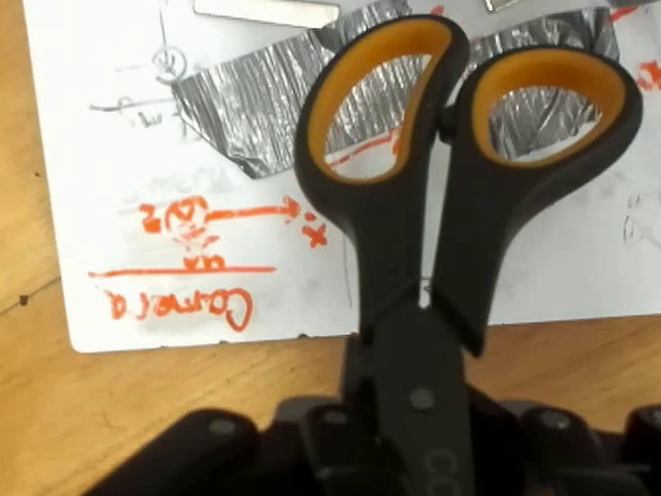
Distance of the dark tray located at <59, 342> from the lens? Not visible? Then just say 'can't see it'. can't see it
Let me check the distance from the surface at <634, 315> to the surface at <47, 164>. 25.2 centimetres
What's the depth to the scissors located at <418, 365>? Not visible? Then just say 'can't see it'. 13.5 centimetres
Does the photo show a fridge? Nope
